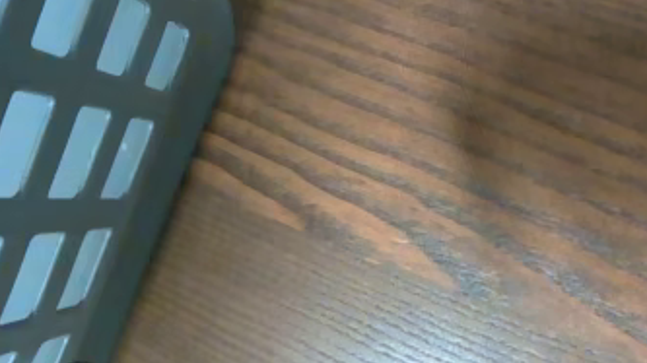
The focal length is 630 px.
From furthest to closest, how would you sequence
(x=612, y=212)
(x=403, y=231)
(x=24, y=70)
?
1. (x=403, y=231)
2. (x=612, y=212)
3. (x=24, y=70)

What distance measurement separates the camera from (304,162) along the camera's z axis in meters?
0.232

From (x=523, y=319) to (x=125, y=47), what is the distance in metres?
0.145

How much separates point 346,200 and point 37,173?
101mm

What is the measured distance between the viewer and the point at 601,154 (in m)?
0.196

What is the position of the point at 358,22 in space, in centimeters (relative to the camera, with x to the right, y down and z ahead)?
(1.3, -5.8, 22.9)

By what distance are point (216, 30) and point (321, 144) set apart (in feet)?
0.174

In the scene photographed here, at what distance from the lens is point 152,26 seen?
0.589ft

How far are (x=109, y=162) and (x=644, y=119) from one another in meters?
0.163

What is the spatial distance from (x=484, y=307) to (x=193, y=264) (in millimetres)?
110

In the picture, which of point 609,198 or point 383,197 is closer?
point 609,198

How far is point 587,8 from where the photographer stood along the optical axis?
201 mm

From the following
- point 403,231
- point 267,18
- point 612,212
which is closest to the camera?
point 612,212

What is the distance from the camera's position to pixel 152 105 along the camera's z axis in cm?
19.6

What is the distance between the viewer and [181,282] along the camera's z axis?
246 mm

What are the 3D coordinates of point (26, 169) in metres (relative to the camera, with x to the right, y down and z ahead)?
(-0.068, -0.003, 0.156)

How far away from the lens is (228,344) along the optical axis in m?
0.237

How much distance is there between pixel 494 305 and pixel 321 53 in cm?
10.9

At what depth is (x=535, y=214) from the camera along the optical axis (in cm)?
20.2

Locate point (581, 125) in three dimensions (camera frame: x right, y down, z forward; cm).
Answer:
(8.5, -1.9, 19.9)

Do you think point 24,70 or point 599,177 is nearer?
point 24,70

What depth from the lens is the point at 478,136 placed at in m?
0.211

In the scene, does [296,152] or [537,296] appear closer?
[537,296]
